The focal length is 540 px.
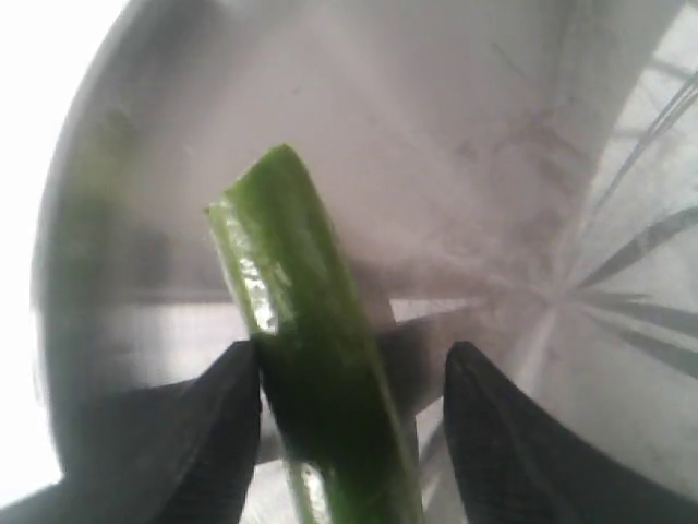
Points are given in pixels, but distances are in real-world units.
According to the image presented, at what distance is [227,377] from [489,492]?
0.054m

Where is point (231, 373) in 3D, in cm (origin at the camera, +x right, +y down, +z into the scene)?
(-2.2, 2.6, 10.4)

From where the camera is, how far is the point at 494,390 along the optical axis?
0.324 ft

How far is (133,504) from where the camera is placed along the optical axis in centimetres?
6.6

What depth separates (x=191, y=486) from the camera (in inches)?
3.30

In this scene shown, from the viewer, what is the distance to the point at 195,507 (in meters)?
0.087

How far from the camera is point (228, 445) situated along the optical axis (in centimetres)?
10.3

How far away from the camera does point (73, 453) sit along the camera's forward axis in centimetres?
13.6

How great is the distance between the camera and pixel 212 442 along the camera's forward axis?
94mm

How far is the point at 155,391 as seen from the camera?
144 mm

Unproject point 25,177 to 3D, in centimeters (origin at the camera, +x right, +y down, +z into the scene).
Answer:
(-8.7, -1.6, 14.6)
